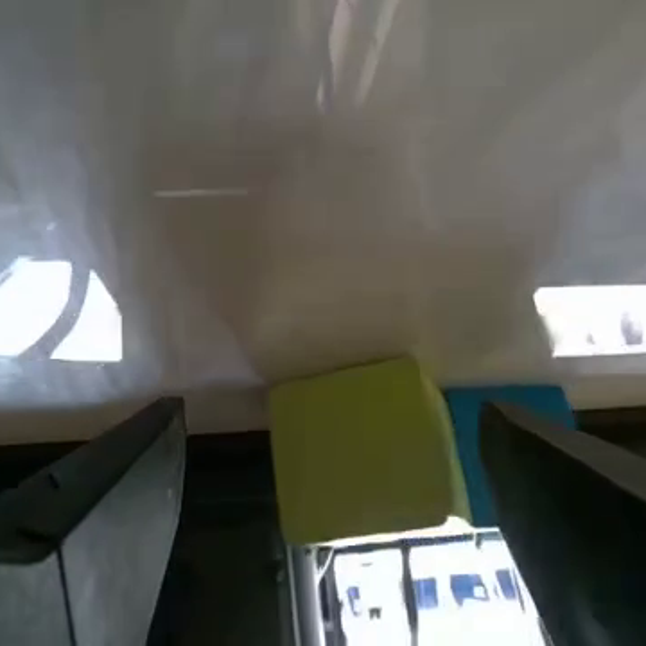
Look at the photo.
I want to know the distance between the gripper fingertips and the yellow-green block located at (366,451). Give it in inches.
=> 0.4 inches
